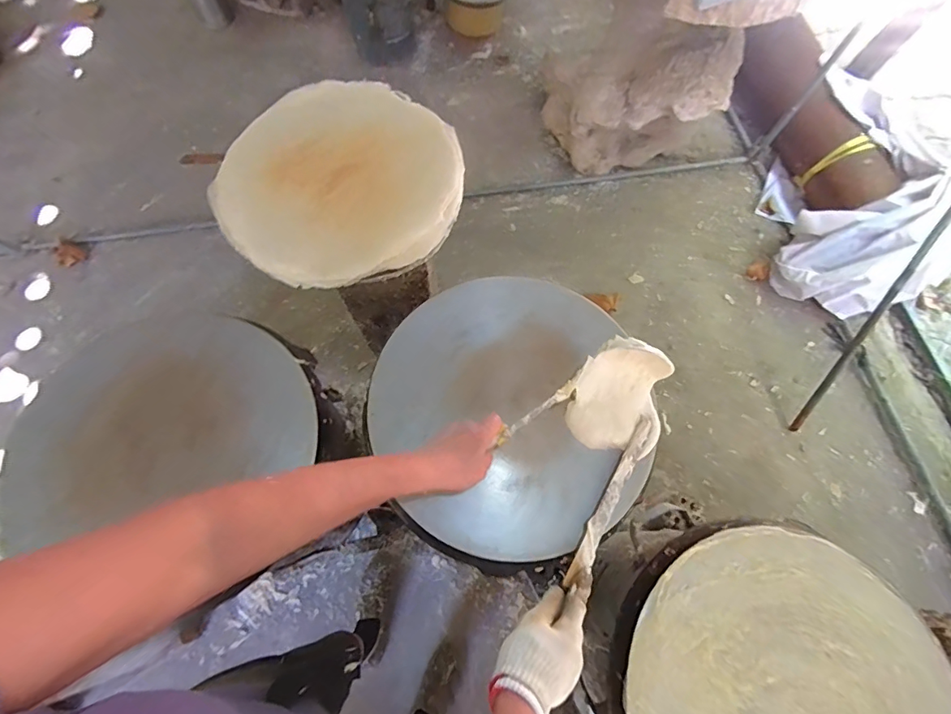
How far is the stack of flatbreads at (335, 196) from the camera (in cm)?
74.6
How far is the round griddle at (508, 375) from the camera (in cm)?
61.3
